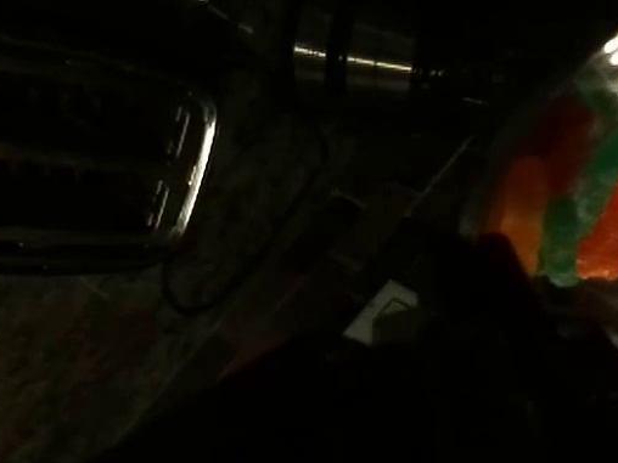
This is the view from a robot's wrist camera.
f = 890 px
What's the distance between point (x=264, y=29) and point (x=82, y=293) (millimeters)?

~287 millimeters

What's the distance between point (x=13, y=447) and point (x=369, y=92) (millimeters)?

~448 millimeters

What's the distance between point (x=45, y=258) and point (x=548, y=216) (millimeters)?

~385 millimeters

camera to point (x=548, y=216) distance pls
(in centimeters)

~19.4 centimeters

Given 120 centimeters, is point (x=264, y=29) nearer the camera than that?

Yes

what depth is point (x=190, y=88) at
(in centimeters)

~55.2 centimeters

